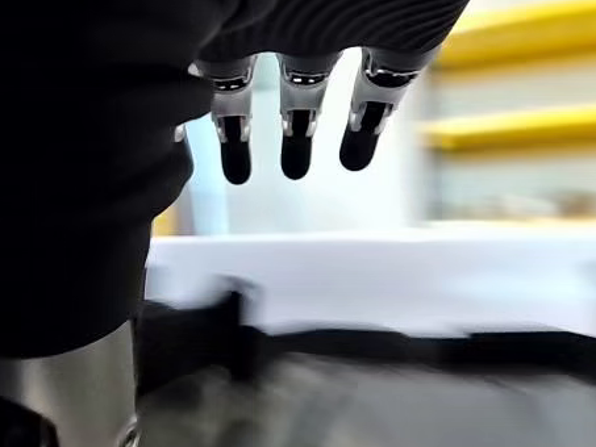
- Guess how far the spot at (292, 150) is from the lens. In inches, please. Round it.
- 8 in.
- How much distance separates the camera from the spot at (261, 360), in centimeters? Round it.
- 16 cm.
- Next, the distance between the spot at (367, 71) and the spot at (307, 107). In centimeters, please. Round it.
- 4 cm.
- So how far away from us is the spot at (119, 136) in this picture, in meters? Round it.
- 0.05 m.
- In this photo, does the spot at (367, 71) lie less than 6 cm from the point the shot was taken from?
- No.
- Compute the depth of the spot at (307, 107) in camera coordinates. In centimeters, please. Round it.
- 17 cm.
